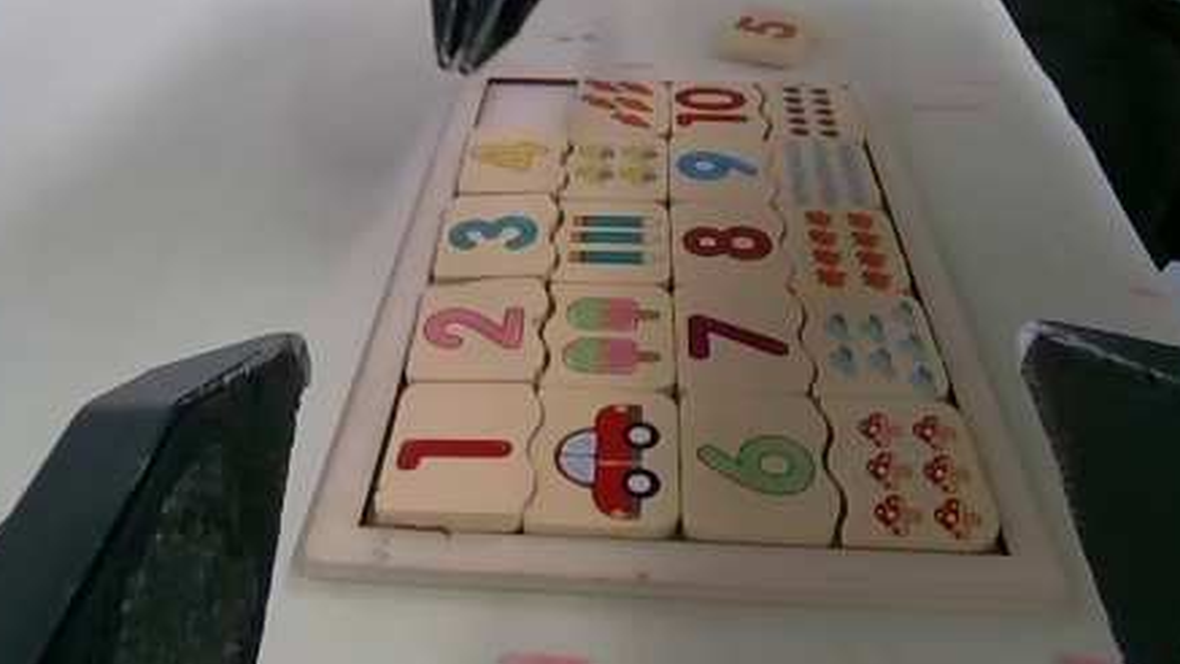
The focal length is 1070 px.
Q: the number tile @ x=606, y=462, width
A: I'd put it at 0.027 m.
